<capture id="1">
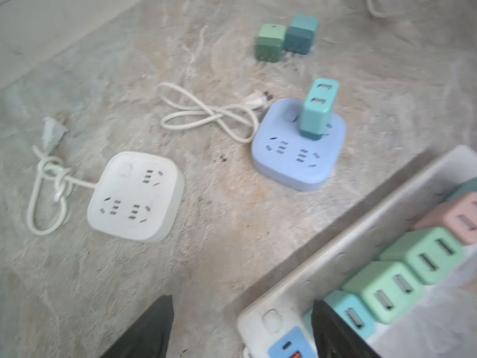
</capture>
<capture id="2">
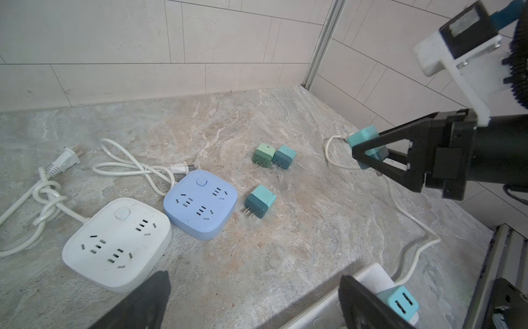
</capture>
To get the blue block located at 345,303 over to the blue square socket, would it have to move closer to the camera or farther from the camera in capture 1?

Farther

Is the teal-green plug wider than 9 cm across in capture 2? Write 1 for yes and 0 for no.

0

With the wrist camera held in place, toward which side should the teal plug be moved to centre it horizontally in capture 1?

Left

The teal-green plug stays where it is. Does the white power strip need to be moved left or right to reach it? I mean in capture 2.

Right

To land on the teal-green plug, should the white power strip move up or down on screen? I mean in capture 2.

Up

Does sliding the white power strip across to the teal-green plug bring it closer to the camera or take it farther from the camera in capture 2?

Farther

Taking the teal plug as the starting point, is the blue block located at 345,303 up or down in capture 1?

Down

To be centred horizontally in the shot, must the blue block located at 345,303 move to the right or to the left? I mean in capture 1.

Left

